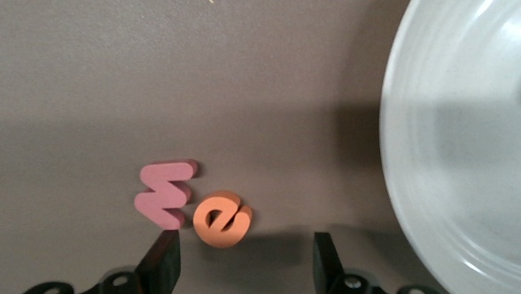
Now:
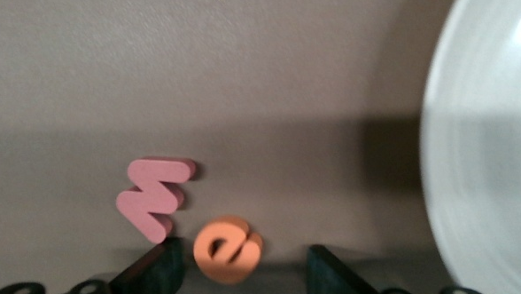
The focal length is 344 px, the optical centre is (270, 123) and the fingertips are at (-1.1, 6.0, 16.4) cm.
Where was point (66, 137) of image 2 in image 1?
[79, 125]
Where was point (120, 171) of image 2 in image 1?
[132, 170]
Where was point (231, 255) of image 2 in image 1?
[225, 223]
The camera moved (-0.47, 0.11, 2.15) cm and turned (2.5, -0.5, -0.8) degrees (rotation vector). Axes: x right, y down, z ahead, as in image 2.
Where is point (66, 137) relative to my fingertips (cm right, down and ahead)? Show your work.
Match in image 1: (79, 125)
Lens distortion: small
With the camera's turn undone = (79, 125) rotated by (-2.5, 0.5, 0.8) degrees = (83, 137)
Shift in x = 83 - 66 = 17 px
Pixels from centre = 83 - 270 = -187 px
Depth = (focal length * move right - pixels from centre * move ahead) / shift = (344 * (-0.47) - (-187) * 2.15) / 17 = (-161.68 - (-402.05)) / 17 = 240.37 / 17 = 14.1 cm
Right of the camera = (x - centre x) * depth / focal length = (66 - 270) * 14.1 / 344 = -8.4 cm
Down from the camera = (y - centre y) * depth / focal length = (137 - 123) * 14.1 / 344 = 0.6 cm
From the fingertips = (right, down, depth) - fingertips = (-8.4, 0.6, 14.1) - (-1.1, 6.0, 16.4) = (-7.3, -5.4, -2.3) cm
Between the fingers? no
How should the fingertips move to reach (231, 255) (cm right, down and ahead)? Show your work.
Match in image 1: (225, 223)
Lens distortion: small
With the camera's turn undone = (225, 223) rotated by (-2.5, 0.5, 0.8) degrees = (226, 239)
Shift in y = 239 - 255 = -16 px
Pixels from centre = 239 - 123 = 116 px
Depth = (focal length * move down - pixels from centre * move ahead) / shift = (344 * 0.11 - 116 * 2.15) / (-16) = (37.84 - 249.4) / (-16) = -211.56 / (-16) = 13.2 cm
Right of the camera = (x - centre x) * depth / focal length = (231 - 270) * 13.2 / 344 = -1.5 cm
Down from the camera = (y - centre y) * depth / focal length = (255 - 123) * 13.2 / 344 = 5.1 cm
From the fingertips = (right, down, depth) - fingertips = (-1.5, 5.1, 13.2) - (-1.1, 6.0, 16.4) = (-0.4, -0.9, -3.2) cm
Between the fingers? maybe
